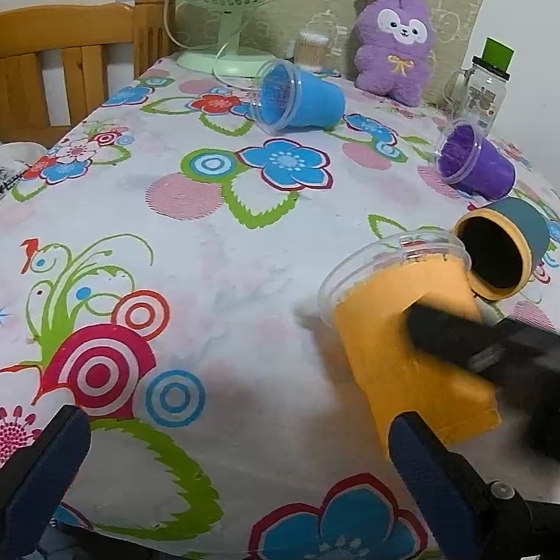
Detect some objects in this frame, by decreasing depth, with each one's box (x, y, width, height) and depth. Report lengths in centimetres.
cotton swab container: [293, 30, 37, 43]; 50.5 cm
clear bottle: [445, 39, 68, 98]; 42.4 cm
blue cup: [251, 60, 94, 75]; 32.2 cm
purple cup: [437, 122, 79, 79]; 27.6 cm
blue cup: [452, 197, 98, 104]; 21.6 cm

